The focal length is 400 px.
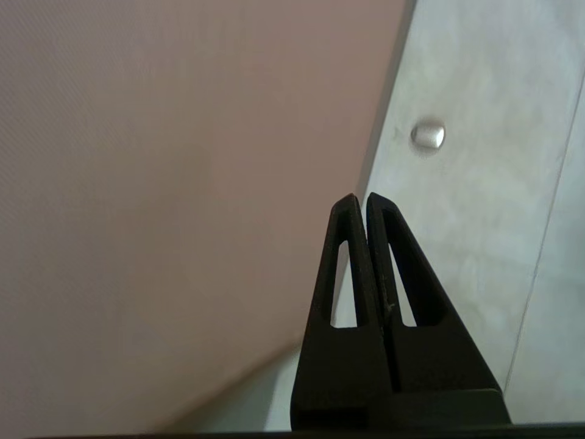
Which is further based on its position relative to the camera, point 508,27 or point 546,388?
point 508,27

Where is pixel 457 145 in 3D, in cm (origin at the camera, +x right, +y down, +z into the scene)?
(28.2, -12.7, 65.9)

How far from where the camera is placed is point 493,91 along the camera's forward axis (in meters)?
0.653

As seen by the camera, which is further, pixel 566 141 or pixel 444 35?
pixel 444 35

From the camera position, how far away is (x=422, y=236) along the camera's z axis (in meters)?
0.657

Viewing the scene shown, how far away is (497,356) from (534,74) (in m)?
0.472

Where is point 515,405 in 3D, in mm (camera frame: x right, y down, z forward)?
(344, 288, 579)

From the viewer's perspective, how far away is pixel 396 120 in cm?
69.9

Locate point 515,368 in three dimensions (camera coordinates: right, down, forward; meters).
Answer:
(0.346, 0.232, 0.584)

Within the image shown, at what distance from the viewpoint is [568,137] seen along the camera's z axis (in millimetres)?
604

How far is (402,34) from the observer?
0.693 meters

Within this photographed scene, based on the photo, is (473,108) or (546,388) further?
(473,108)

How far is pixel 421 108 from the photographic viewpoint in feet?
2.255

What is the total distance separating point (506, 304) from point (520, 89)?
359 mm

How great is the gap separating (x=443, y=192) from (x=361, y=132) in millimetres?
179

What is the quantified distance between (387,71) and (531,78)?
244 millimetres

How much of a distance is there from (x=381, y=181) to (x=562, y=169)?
0.291 metres

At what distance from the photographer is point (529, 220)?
60.6 centimetres

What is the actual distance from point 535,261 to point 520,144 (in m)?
0.195

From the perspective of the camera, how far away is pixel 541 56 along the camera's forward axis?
63.6 cm

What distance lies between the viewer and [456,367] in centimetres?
7.2
